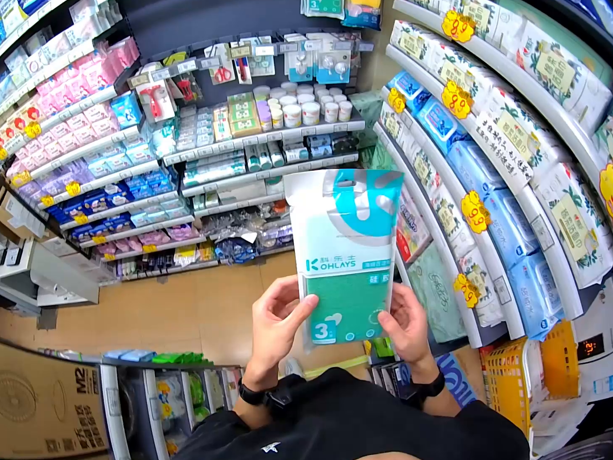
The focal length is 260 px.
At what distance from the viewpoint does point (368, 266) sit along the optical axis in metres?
0.335

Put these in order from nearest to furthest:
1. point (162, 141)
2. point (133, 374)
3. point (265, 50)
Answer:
point (133, 374)
point (265, 50)
point (162, 141)

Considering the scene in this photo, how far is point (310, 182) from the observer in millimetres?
310

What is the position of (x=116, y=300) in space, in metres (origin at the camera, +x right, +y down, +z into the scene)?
(-1.500, 0.572, 1.610)

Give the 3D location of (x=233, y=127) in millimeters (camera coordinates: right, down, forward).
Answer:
(-292, -419, 973)

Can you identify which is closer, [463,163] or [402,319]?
[402,319]

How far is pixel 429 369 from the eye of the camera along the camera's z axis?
0.360m

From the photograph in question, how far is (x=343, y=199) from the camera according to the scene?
313 millimetres

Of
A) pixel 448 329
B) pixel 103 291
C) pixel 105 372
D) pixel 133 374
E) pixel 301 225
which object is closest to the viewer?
pixel 301 225

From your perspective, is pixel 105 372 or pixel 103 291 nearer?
pixel 105 372

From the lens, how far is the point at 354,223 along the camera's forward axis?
0.316 meters

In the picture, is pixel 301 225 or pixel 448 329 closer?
pixel 301 225

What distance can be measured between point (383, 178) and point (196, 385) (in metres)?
1.032

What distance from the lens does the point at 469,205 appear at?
0.561 metres

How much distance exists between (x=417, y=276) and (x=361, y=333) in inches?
25.75

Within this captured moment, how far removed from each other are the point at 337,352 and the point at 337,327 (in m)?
1.314

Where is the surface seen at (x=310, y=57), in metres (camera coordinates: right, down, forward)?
(0.033, -0.688, 0.876)

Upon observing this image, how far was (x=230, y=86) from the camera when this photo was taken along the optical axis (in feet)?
3.259

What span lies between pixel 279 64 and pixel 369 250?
0.964 m

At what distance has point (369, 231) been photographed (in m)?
0.321

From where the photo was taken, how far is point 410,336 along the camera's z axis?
1.134 ft

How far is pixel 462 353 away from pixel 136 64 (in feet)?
5.390

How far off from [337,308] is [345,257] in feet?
0.263
